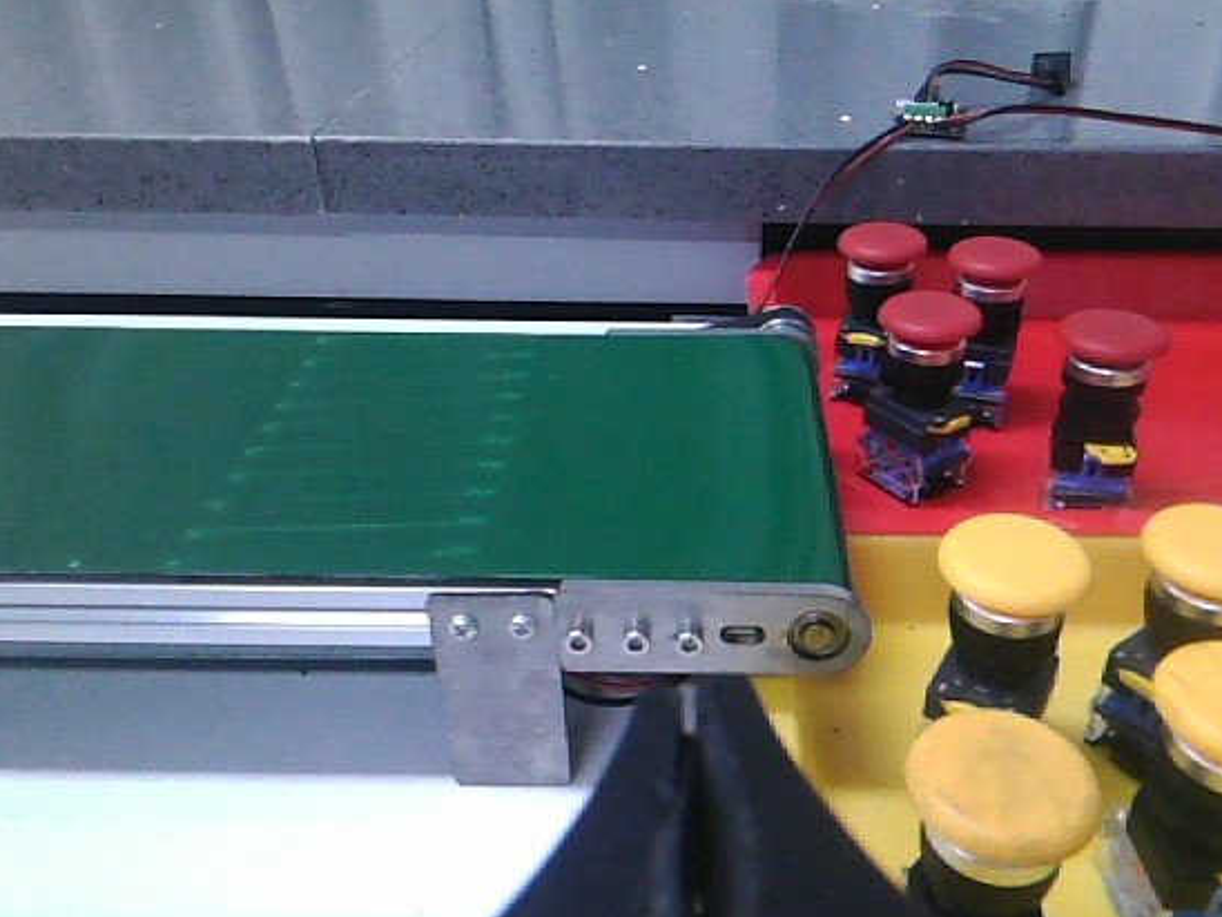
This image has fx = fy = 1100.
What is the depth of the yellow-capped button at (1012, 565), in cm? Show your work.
True size ~ 3.7 cm
Edges: (939, 565), (1087, 565)
Size in the image = 1087 - 939 = 148 px
Depth = focal length * true size / size in the image = 1100 * 3.7 / 148 = 27.5 cm
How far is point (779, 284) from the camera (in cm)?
57.2
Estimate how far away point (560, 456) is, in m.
0.339
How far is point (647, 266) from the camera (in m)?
0.584
